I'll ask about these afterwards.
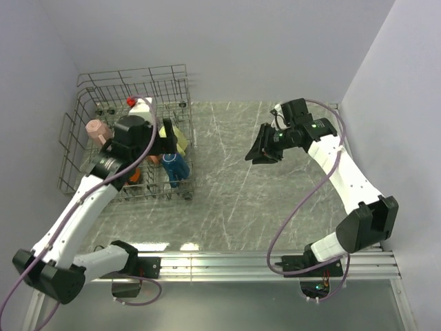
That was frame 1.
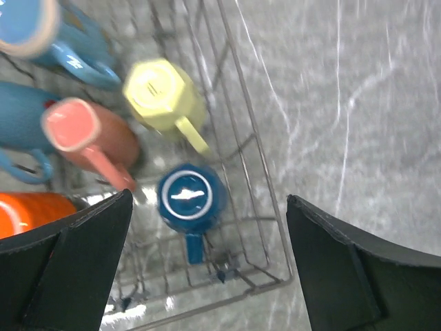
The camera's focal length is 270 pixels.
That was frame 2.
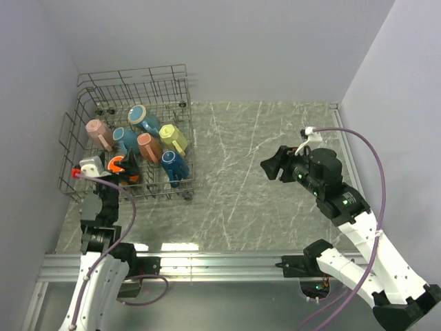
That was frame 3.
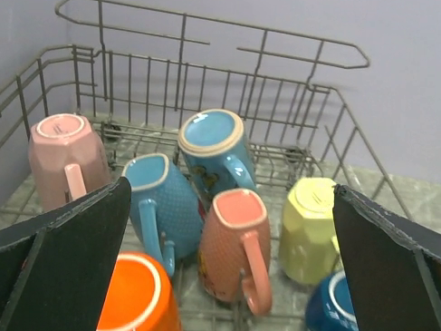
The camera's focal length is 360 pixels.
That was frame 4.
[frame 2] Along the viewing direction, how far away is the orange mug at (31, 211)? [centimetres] 26.5
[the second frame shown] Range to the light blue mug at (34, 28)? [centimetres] 26.6
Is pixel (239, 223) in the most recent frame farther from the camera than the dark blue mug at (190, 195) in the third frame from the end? Yep.
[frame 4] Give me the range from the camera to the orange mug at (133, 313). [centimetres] 27.1
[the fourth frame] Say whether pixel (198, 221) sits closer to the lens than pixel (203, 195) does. Yep.
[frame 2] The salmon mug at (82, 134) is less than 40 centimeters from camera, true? Yep.
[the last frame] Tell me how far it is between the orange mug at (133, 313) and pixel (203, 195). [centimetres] 21.9
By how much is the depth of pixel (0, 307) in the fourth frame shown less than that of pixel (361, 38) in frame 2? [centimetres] 46.3
